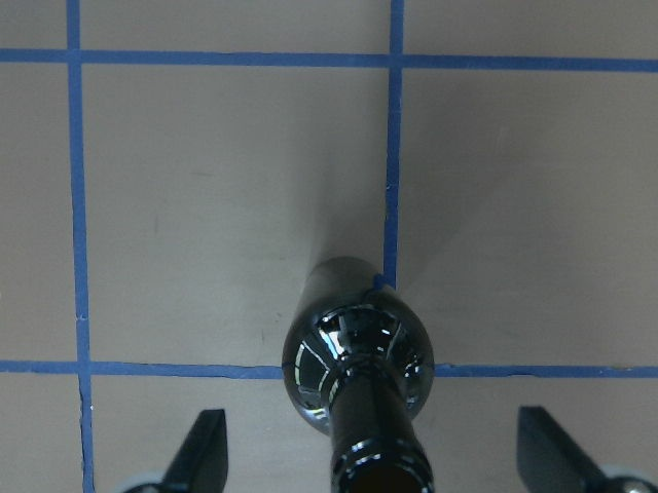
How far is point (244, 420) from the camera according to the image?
15.09 inches

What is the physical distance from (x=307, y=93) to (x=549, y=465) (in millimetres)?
301

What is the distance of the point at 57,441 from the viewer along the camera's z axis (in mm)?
383

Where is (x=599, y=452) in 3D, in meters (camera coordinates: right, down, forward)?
(0.220, 0.171, 0.391)

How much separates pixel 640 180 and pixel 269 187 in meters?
0.288

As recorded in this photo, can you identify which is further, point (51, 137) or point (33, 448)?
point (33, 448)

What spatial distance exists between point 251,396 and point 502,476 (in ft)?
0.711

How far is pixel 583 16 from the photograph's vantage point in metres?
0.356

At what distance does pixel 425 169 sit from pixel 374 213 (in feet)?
0.167

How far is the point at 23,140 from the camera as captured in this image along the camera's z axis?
1.177 feet

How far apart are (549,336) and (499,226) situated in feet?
0.324

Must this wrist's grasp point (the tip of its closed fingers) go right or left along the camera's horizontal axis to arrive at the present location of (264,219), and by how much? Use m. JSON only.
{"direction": "left", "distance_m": 0.065}

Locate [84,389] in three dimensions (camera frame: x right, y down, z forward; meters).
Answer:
(-0.199, 0.115, 0.379)

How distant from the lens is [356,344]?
0.674 feet

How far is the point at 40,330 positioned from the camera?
37.4 cm

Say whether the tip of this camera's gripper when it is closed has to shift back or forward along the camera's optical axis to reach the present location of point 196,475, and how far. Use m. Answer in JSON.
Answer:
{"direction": "back", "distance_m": 0.045}

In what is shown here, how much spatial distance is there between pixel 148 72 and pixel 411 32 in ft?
0.653

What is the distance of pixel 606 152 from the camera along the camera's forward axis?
1.203 feet

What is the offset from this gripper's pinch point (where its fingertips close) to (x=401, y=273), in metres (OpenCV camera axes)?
(0.042, -0.036, 0.213)

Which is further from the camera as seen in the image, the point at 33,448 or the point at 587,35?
the point at 33,448

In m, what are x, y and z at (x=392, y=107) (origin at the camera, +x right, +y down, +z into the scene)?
(0.045, -0.105, 0.361)

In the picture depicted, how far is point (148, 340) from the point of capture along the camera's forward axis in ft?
1.233

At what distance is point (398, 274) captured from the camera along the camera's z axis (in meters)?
0.374

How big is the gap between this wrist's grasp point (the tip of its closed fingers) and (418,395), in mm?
65
